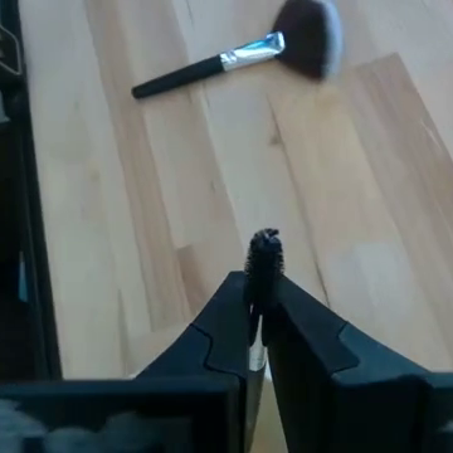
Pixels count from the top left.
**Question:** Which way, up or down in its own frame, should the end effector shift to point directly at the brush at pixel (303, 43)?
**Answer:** The gripper should go up.

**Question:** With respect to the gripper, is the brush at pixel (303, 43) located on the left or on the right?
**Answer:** The answer is right.

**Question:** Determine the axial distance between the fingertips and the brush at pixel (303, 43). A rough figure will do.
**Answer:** 0.21 m from the fingertips.

